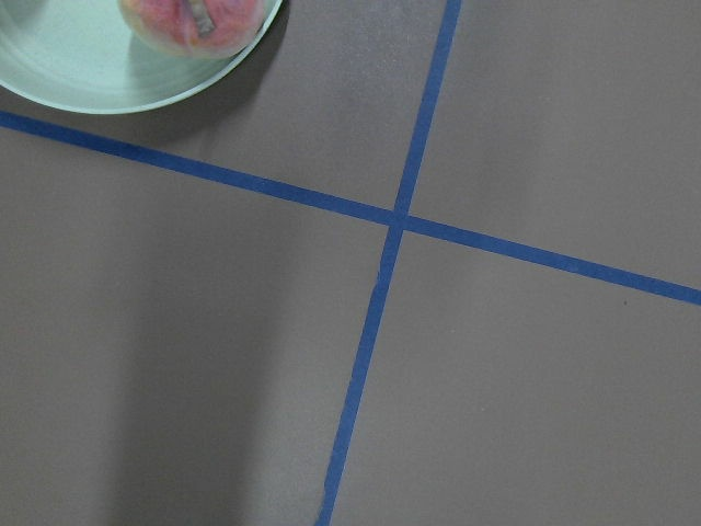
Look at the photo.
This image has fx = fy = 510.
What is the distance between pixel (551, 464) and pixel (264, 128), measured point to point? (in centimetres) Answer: Roughly 30.0 centimeters.
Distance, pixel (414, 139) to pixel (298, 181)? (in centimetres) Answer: Roughly 8.3 centimeters.
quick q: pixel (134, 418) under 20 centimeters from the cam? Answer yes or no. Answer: No.
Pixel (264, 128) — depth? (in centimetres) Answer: Roughly 33.6 centimeters.
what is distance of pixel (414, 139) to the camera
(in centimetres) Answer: Roughly 34.1 centimeters.
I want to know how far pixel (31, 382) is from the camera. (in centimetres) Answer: Roughly 32.8 centimeters.
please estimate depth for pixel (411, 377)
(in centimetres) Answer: Roughly 34.2 centimeters.
